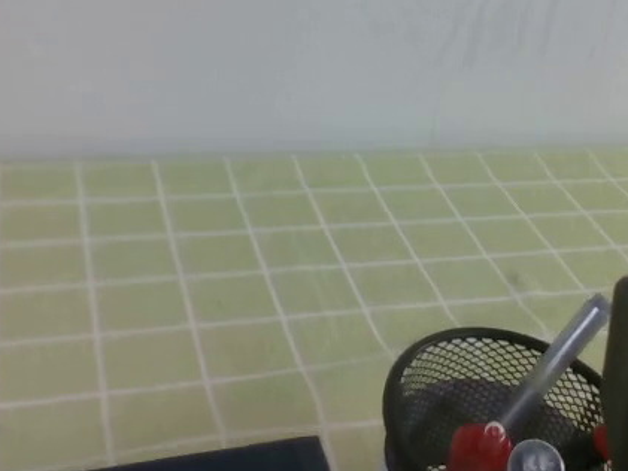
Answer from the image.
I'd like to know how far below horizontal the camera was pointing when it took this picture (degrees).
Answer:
36 deg
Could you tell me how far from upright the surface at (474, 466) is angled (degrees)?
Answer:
18 deg
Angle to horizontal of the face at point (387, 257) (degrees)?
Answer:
0 deg
